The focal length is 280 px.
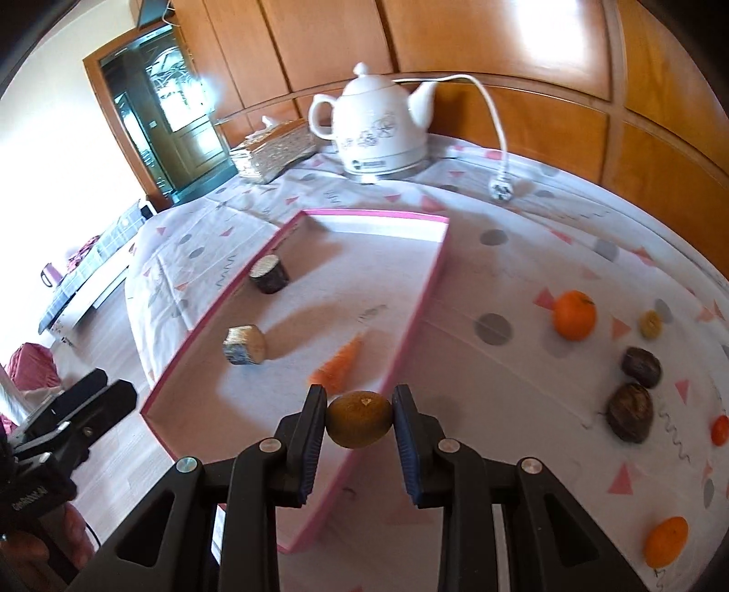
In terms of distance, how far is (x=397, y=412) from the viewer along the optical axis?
0.10m

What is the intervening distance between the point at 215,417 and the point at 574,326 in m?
0.29

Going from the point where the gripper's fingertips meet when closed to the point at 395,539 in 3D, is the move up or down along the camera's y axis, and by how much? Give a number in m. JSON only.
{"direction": "down", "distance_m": 0.095}

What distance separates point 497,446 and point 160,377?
0.913 ft

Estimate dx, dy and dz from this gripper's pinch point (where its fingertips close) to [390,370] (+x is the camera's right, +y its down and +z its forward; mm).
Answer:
(18, -5, 37)

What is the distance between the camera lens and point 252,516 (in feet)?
0.16

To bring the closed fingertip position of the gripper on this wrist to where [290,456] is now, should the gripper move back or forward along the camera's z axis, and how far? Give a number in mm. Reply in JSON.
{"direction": "back", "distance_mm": 56}

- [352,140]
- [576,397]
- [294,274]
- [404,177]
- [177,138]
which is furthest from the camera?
[177,138]

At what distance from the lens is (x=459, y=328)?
0.685 ft

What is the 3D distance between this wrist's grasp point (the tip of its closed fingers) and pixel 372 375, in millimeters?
70

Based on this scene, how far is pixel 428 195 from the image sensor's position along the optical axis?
318 mm

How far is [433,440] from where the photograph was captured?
8.0 cm

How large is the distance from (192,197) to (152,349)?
1.946 feet

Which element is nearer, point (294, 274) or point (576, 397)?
point (576, 397)

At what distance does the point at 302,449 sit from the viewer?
3.01 inches

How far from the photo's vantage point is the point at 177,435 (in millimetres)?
198

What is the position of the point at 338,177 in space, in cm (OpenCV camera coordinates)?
(-3.4, -24.6, 44.6)

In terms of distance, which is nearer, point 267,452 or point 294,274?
point 267,452

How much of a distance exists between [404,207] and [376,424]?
291mm

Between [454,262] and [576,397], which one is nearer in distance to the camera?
[576,397]

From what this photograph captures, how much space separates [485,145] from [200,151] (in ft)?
14.35

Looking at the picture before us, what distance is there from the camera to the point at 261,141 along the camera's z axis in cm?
48.5

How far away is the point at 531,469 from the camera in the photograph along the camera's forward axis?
0.201 ft

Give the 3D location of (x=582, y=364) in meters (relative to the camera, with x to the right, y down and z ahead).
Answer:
(0.175, 0.036, 0.164)

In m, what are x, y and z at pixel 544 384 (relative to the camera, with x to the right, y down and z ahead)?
(0.134, 0.048, 0.165)

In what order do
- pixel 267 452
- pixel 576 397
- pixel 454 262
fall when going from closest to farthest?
pixel 267 452 < pixel 576 397 < pixel 454 262

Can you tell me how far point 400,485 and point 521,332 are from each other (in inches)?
5.69
